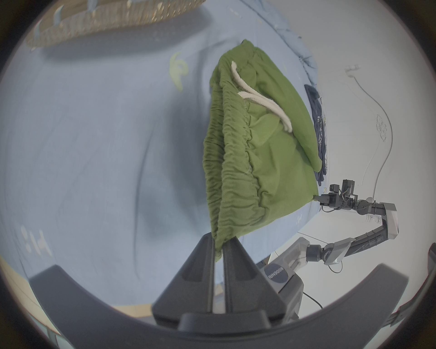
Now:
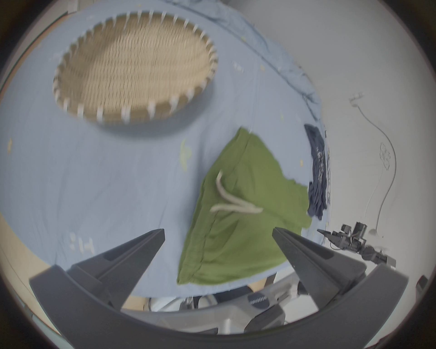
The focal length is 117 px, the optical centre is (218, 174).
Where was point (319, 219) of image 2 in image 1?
[319, 184]
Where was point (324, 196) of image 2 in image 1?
[323, 161]
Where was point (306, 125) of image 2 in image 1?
[306, 85]
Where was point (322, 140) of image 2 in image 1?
[319, 106]
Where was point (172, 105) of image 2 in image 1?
moved
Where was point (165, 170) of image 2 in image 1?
[145, 89]
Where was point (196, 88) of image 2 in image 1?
moved
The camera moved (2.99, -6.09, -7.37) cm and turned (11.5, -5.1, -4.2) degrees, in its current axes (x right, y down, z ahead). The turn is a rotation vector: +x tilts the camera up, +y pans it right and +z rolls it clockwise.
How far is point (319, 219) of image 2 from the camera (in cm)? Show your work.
Same point in image 1: (319, 184)
Lens distortion: too large to triangulate
Depth by eye ≈ 59.6 cm
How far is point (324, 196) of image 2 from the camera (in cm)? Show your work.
Same point in image 1: (323, 161)
Lens distortion: too large to triangulate
Depth by eye ≈ 61.5 cm
